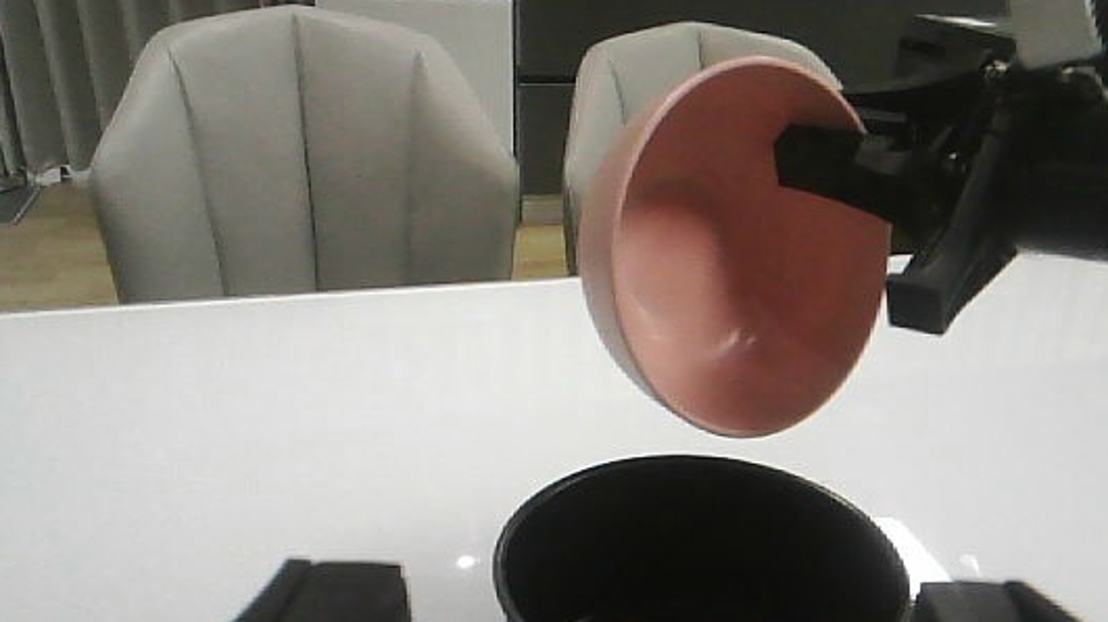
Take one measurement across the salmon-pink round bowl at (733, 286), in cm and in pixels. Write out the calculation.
Physical size ≈ 12.7 cm
Edges: (689, 80), (781, 429)
Size in the image = √((781 - 689)² + (429 - 80)²) = 361 px
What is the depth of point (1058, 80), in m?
0.319
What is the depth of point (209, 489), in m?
0.603
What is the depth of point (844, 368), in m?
0.395
